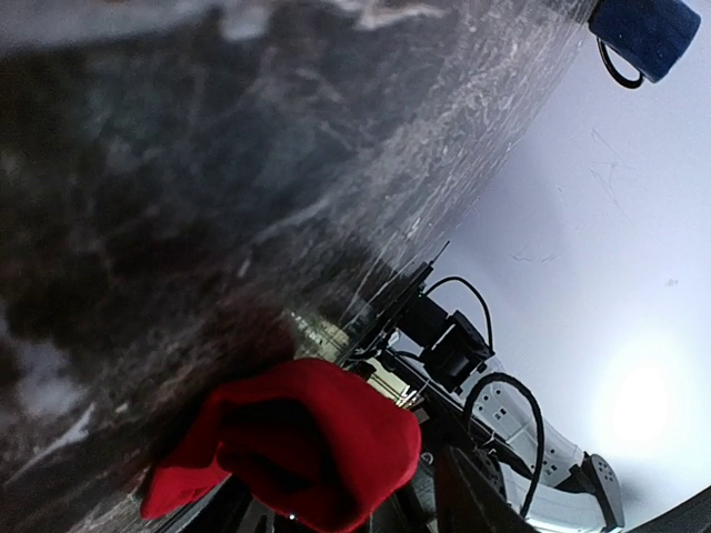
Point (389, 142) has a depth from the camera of 2.7 in.
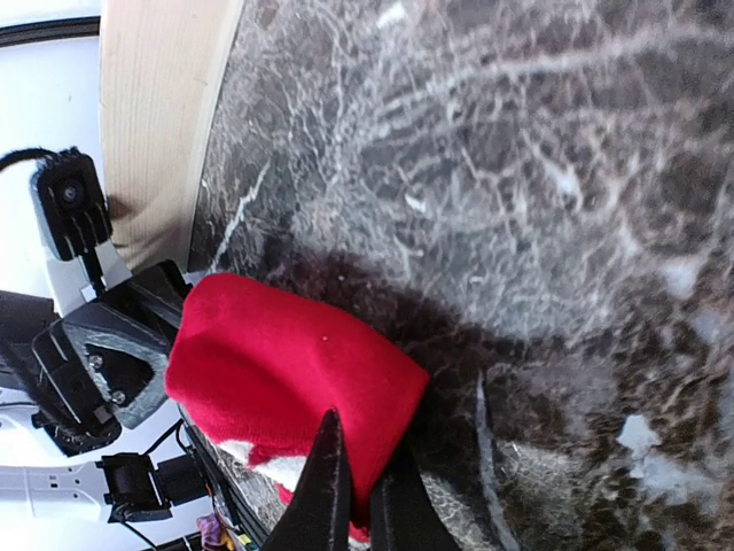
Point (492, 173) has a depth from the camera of 2.4 in.
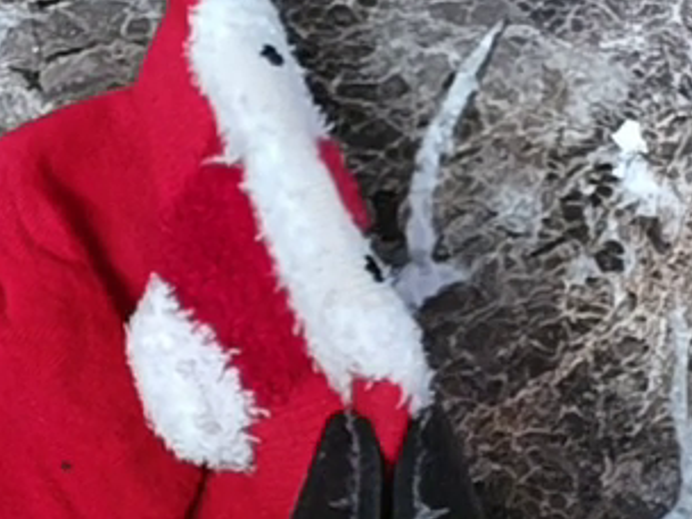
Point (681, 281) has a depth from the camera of 5.1 in.
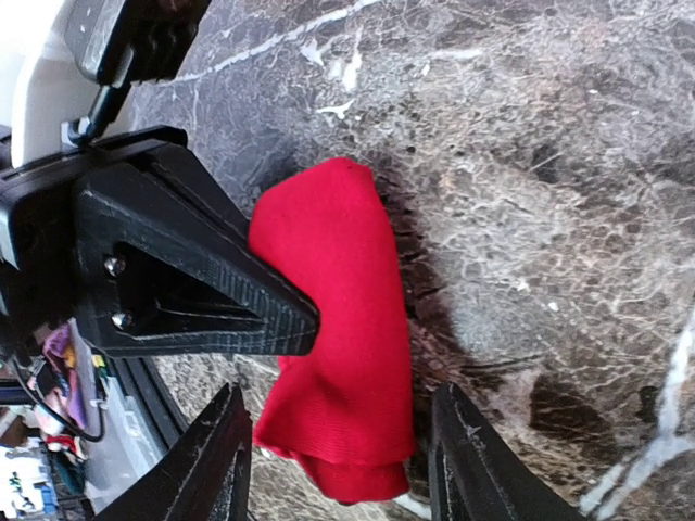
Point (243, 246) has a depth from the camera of 4.0 in.
